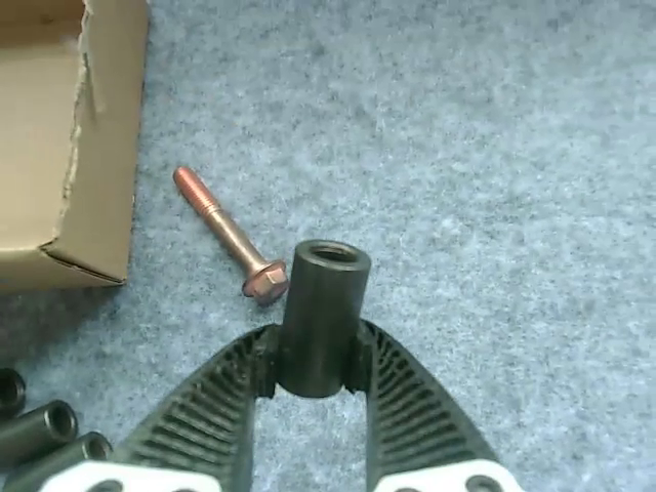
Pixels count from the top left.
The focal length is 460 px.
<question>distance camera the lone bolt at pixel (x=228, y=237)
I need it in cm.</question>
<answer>19.6</answer>
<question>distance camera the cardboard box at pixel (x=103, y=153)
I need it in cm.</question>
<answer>18.4</answer>
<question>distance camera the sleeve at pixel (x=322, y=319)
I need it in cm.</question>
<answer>10.9</answer>
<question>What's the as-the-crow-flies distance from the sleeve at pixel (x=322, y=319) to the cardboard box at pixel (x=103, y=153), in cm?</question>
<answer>12.8</answer>
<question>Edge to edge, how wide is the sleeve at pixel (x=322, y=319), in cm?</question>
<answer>1.9</answer>
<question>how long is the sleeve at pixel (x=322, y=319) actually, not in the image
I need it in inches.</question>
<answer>1.6</answer>
